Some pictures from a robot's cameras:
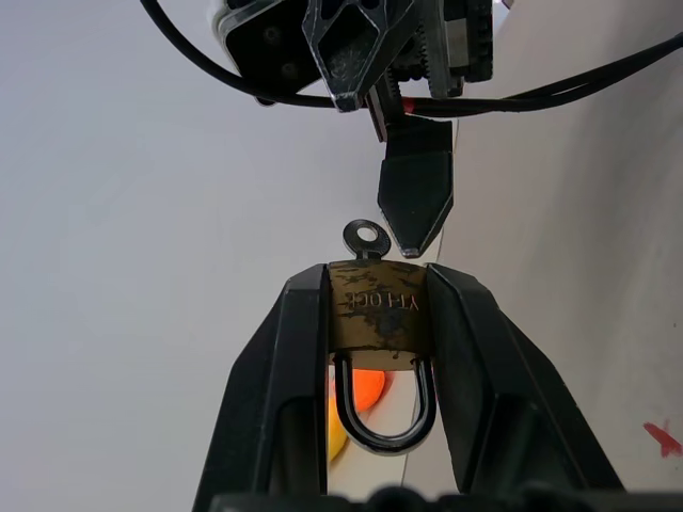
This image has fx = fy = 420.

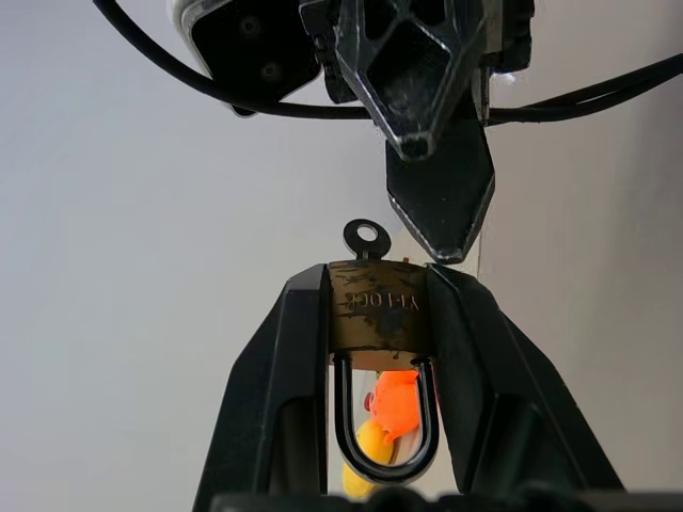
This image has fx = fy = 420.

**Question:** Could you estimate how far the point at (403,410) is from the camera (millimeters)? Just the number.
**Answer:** 436

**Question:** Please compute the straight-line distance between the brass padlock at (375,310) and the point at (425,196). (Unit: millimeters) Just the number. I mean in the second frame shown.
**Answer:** 36

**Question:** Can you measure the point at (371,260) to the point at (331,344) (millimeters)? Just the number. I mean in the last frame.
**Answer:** 24

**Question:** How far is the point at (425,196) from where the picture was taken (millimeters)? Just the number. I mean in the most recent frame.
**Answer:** 108

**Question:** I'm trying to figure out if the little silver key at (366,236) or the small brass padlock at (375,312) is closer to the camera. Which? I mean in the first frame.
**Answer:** small brass padlock

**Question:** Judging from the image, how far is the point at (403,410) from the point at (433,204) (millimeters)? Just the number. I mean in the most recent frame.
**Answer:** 374

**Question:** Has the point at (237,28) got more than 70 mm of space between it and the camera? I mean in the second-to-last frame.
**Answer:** yes

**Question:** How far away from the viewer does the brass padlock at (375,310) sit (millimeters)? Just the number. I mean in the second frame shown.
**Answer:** 89

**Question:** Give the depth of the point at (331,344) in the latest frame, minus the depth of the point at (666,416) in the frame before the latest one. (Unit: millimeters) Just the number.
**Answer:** -60

